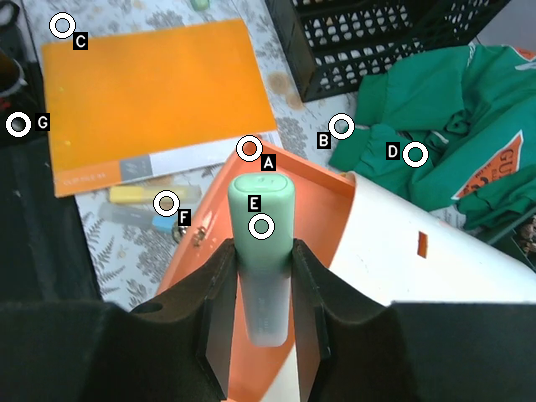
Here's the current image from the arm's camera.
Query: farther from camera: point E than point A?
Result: no
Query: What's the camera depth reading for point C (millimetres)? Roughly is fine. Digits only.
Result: 509
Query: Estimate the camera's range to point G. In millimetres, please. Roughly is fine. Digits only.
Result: 457
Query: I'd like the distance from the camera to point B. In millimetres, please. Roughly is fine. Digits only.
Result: 514
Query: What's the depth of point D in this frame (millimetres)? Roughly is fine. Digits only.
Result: 467
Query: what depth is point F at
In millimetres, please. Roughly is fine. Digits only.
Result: 457
